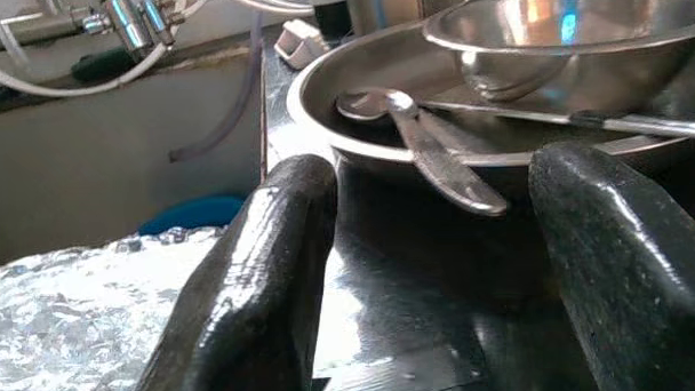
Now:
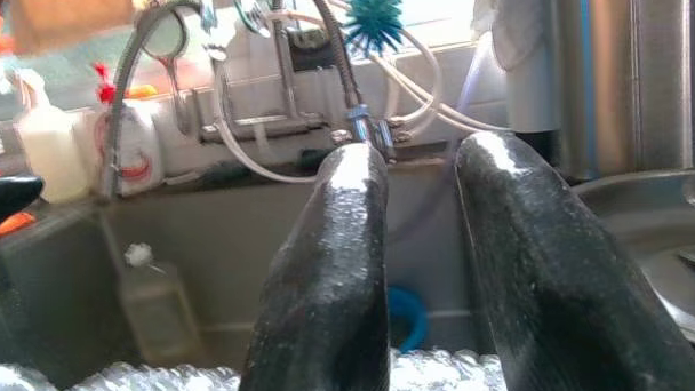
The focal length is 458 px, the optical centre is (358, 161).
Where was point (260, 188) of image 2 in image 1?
[31, 109]
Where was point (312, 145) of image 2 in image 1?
[91, 50]
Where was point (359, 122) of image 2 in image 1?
[116, 3]
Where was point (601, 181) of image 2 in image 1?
[378, 30]
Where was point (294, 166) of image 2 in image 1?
[72, 77]
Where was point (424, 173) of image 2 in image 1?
[229, 65]
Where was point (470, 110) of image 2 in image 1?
out of view
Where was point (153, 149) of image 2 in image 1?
out of view
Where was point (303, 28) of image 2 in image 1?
out of view
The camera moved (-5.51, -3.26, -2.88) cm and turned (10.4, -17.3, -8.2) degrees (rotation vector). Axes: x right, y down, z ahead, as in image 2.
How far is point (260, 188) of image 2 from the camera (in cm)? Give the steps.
Match in image 1: (31, 109)
Lens distortion: small
Corrected for the turn = (31, 109) rotated by (-10.4, 17.3, 8.2) degrees = (212, 164)
Parallax in x = 212 - 260 = -48 px
Pixels from centre = 212 - 358 = -146 px
Depth = (focal length · move right - pixels from centre · move ahead) / parallax = (458 · (-5.51) - (-146) · (-2.88)) / (-48) = (-2523.58 - 420.48) / (-48) = -2944.06 / (-48) = 61.3 cm
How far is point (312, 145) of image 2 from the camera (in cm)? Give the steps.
Match in image 1: (91, 50)
Lens distortion: small
Corrected for the turn = (91, 50) rotated by (-10.4, 17.3, 8.2) degrees = (267, 120)
Parallax in x = 267 - 312 = -45 px
Pixels from centre = 267 - 358 = -91 px
Depth = (focal length · move right - pixels from centre · move ahead) / parallax = (458 · (-5.51) - (-91) · (-2.88)) / (-45) = (-2523.58 - 262.08) / (-45) = -2785.66 / (-45) = 61.9 cm
